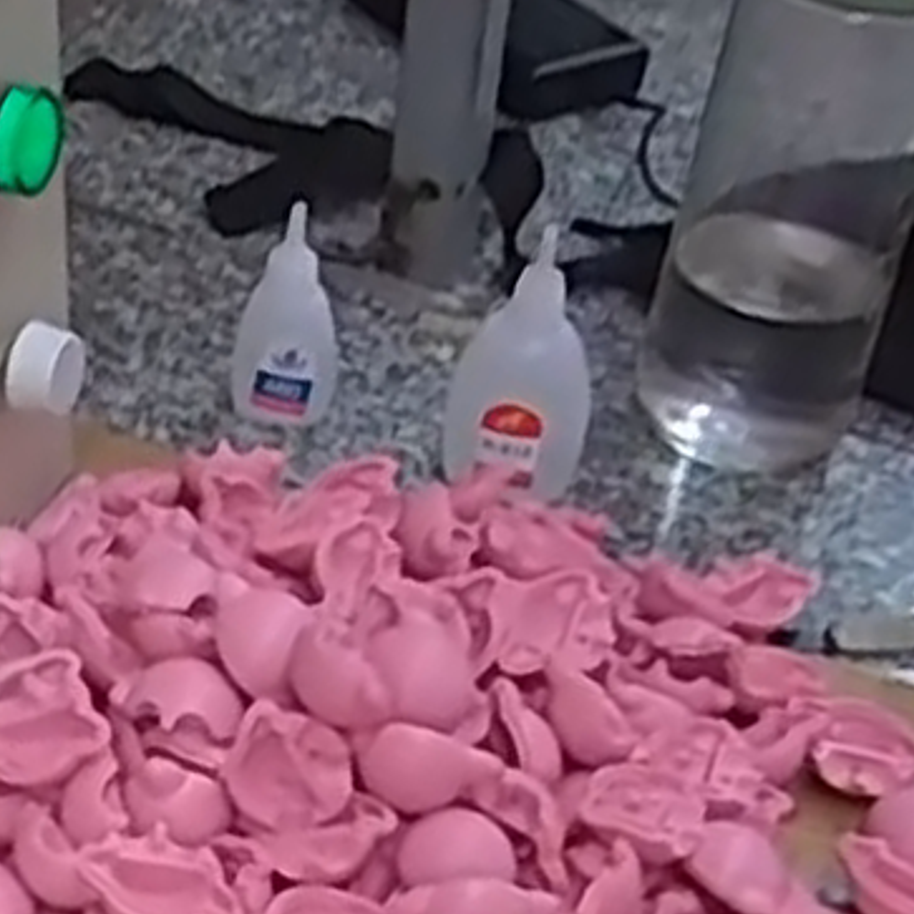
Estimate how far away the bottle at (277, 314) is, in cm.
61.2
